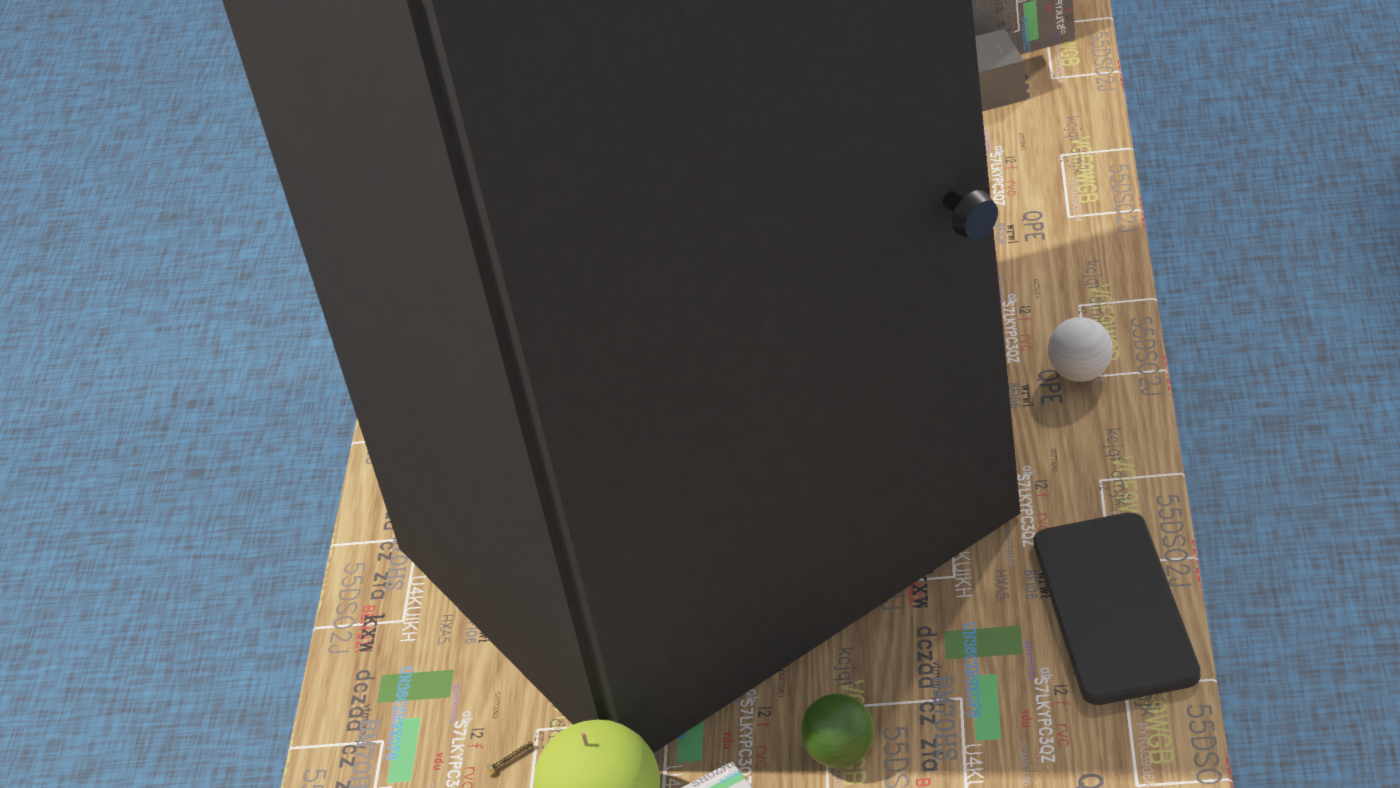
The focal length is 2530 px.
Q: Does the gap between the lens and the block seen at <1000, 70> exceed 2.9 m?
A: no
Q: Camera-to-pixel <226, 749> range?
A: 2.62 m
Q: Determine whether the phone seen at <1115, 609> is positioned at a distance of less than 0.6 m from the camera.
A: no
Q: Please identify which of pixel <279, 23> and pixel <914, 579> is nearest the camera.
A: pixel <279, 23>
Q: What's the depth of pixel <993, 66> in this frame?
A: 1.92 m
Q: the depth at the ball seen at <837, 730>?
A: 1.45 m
